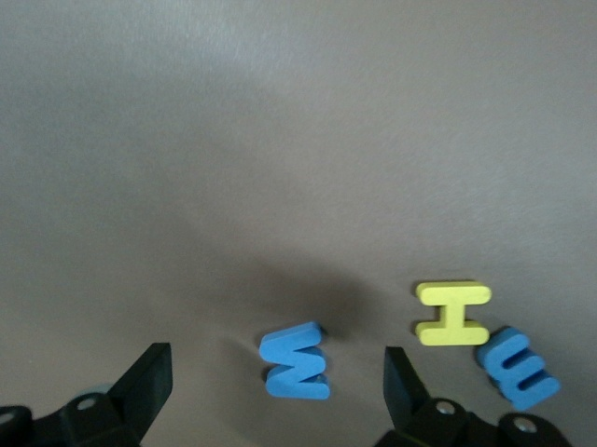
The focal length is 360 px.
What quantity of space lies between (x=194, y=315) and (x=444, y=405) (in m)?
0.124

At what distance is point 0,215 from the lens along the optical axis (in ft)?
0.586

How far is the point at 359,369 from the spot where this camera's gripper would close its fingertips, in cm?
4.5

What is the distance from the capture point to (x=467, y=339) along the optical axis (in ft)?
0.556

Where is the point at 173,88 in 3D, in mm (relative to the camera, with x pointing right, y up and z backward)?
(-58, 63, -163)

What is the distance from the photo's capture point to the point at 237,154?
6.57 inches

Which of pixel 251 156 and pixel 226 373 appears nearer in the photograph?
pixel 251 156

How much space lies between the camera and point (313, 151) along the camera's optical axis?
0.165 metres

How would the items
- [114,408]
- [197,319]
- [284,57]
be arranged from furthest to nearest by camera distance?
[197,319]
[284,57]
[114,408]

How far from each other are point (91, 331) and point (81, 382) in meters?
0.031

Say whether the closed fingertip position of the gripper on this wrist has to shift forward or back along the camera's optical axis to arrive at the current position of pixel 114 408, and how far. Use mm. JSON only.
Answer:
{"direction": "back", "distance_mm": 61}

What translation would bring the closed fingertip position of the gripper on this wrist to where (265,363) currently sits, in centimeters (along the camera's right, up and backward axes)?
(-0.8, -0.8, -2.1)

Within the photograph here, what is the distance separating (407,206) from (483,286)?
51 millimetres

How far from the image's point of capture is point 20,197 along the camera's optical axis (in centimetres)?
17.6

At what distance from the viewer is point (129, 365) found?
18.9cm

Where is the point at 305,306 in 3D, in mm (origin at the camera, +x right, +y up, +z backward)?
(2, -39, -178)

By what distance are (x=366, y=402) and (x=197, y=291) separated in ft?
0.340

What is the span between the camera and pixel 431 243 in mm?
169

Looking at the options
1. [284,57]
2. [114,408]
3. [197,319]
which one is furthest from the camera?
[197,319]

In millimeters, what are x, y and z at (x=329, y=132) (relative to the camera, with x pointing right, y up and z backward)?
(13, 43, -163)

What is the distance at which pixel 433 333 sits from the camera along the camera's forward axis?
170mm

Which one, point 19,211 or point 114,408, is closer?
point 114,408

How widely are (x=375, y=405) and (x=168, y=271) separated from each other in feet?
0.413

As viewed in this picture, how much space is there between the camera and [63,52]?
0.535 feet

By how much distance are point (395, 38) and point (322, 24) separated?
3.2 cm

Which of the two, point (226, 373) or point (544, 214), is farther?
point (226, 373)

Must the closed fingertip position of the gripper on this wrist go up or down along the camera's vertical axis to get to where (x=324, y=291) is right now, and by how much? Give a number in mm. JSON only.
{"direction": "up", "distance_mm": 31}
